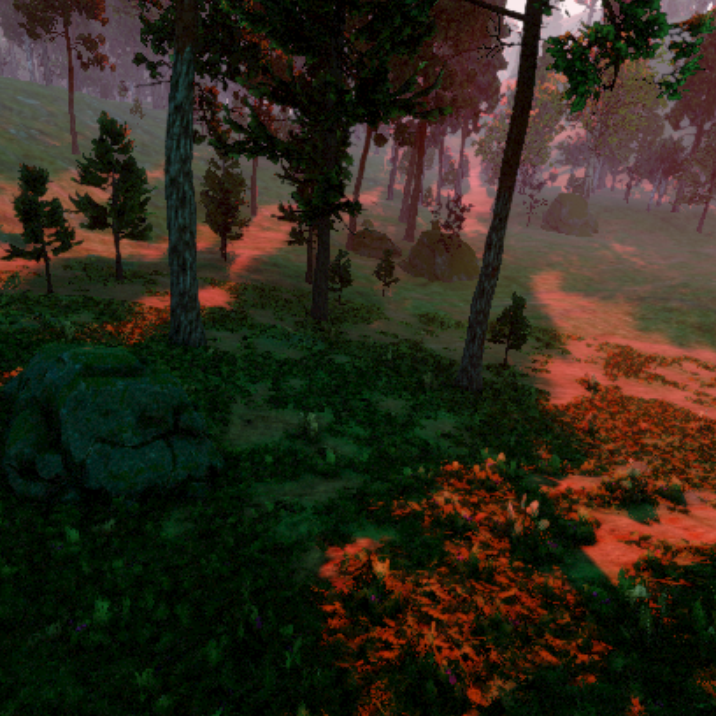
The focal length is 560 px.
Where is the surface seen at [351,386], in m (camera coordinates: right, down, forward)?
(-0.26, 1.09, 20.16)

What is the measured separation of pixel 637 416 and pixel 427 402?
852 cm

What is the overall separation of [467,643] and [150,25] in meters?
33.8

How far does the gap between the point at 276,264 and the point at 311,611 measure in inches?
1628

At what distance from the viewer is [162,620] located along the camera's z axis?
6350 mm

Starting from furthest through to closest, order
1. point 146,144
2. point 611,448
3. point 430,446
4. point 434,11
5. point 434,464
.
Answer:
point 146,144, point 434,11, point 611,448, point 430,446, point 434,464

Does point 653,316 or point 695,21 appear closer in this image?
point 695,21

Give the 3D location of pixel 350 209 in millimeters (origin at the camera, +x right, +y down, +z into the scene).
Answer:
(-474, -7484, 29096)

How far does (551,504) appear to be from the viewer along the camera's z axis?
35.6ft

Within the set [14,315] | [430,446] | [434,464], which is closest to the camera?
[434,464]

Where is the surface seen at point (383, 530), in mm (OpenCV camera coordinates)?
(397, 2828, 9024)

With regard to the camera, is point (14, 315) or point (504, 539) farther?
point (14, 315)

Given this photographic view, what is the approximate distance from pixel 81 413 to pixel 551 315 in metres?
36.7

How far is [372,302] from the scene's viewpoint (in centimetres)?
4073

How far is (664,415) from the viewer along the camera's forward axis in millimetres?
21691

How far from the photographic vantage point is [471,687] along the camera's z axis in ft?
17.5

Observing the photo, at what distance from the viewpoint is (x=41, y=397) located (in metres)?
10.9

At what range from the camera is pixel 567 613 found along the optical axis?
649cm

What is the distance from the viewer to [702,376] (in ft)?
102

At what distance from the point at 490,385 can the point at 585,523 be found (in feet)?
48.8

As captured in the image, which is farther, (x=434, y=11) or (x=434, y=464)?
(x=434, y=11)

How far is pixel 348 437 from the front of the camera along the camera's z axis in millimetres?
14747

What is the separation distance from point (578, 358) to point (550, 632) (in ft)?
91.2
